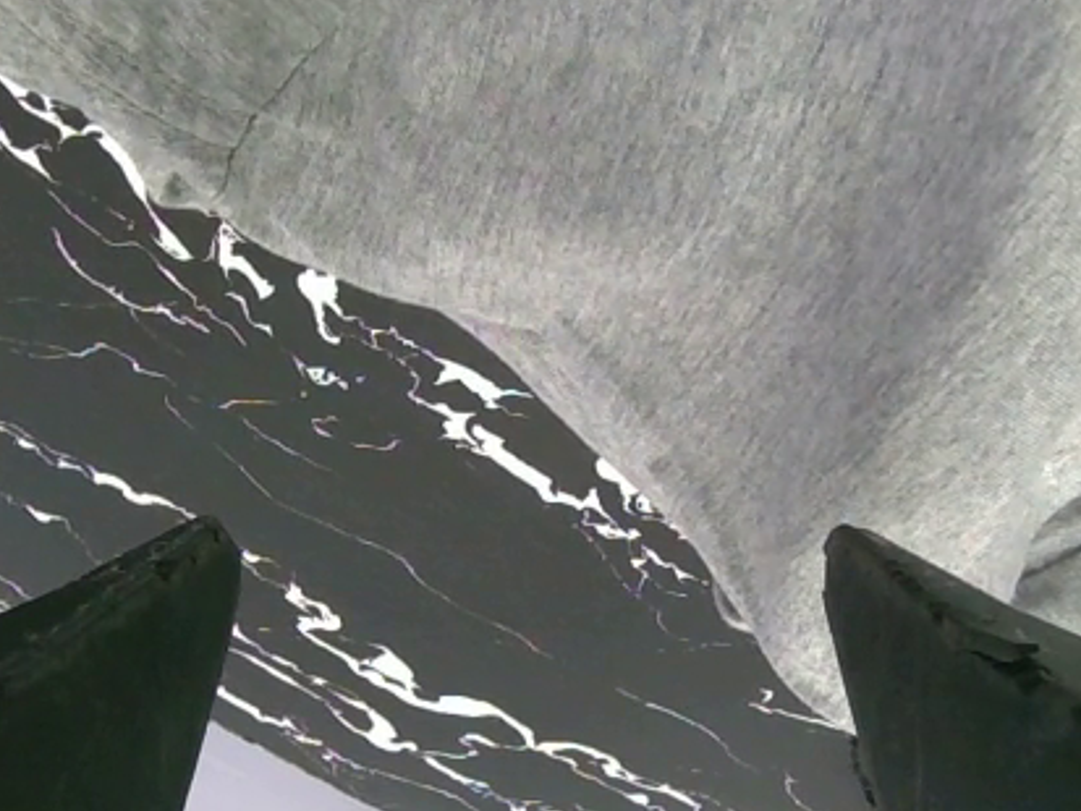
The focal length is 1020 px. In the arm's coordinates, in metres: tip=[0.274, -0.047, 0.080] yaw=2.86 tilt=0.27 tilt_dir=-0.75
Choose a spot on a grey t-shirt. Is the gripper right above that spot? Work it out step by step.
Grey t-shirt: at (888, 142)
Spot straight below the gripper: (604, 329)
Offset right in the image ≈ 0.040 m
Offset up in the image ≈ 0.050 m
Image right, in the arm's axes = (cos(yaw), sin(yaw)) = (cos(2.86), sin(2.86)) = (-0.961, 0.278)
Image up, in the arm's axes = (-sin(yaw), cos(yaw)) = (-0.278, -0.961)
Move = offset right × image right + offset up × image up = 0.040 × (-0.961, 0.278) + 0.050 × (-0.278, -0.961) = (-0.052, -0.037) m
Goal = tip + move = (0.274, -0.047) + (-0.052, -0.037) = (0.222, -0.084) m
Length of the move = √((-0.052)² + (-0.037)²) = 0.064 m
Lined up (within 0.02 m)? 0.064 ≥ 0.02, so no
